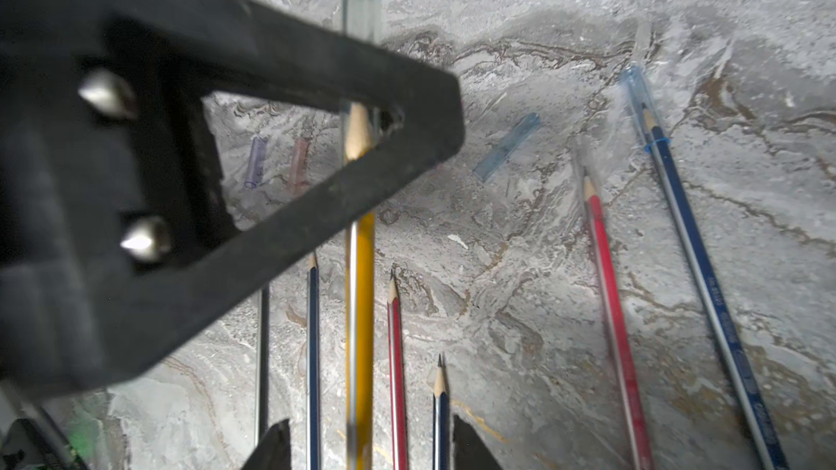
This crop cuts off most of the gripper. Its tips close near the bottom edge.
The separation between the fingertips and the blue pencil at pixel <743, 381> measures 0.147 meters.
